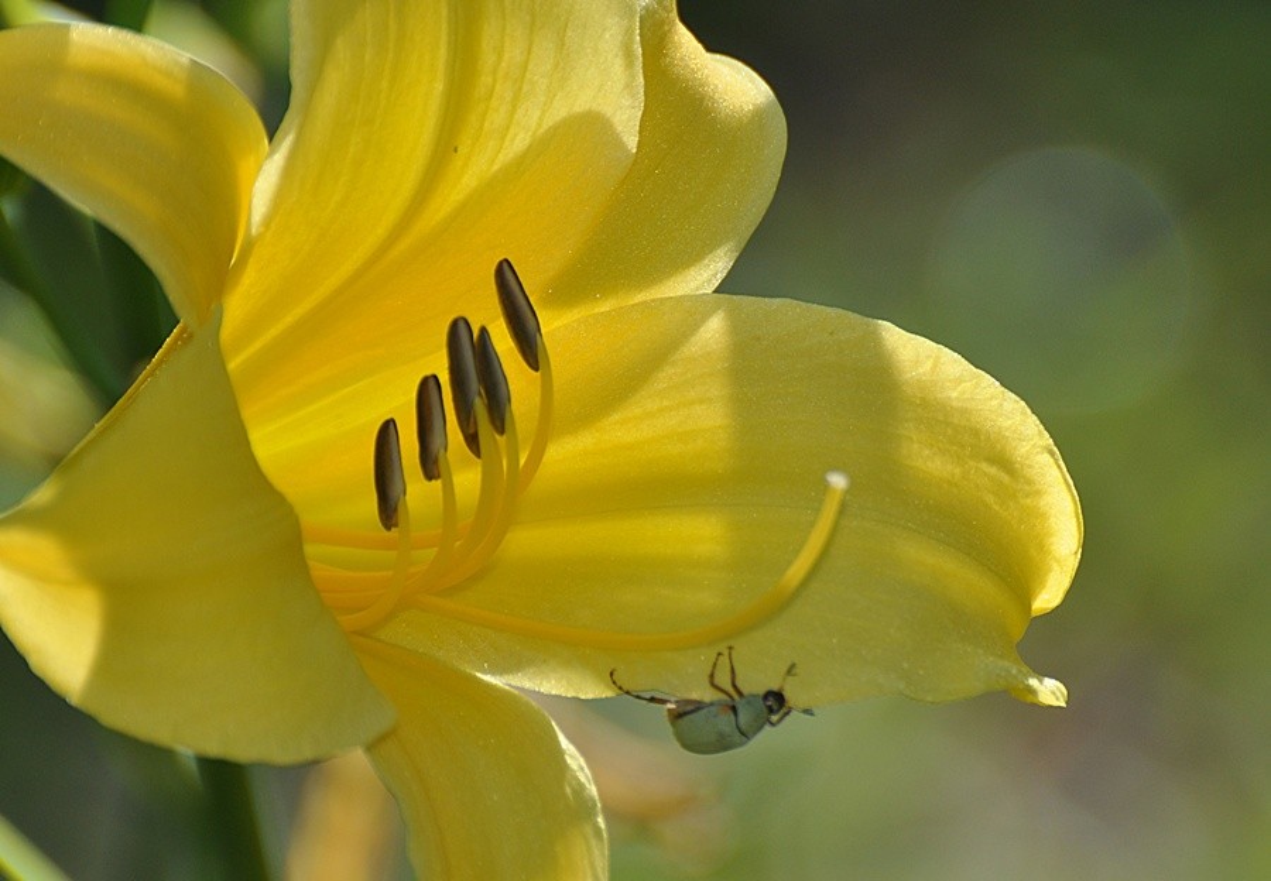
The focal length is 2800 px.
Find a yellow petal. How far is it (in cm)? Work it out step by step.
Pixel: (747, 500)
Endpoints: (386, 630), (1075, 500)
Apparent span = sqrt((1075 - 386)^2 + (630 - 500)^2) = 701 px
Actual span: about 5.0 cm
Distance = focal length * actual span / apparent span = 2800 * 5.0 / 701 = 20.0 cm
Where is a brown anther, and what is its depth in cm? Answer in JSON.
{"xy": [463, 381], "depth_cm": 18.6}
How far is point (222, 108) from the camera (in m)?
0.174
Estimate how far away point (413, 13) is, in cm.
17.8
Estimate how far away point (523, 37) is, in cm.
18.5
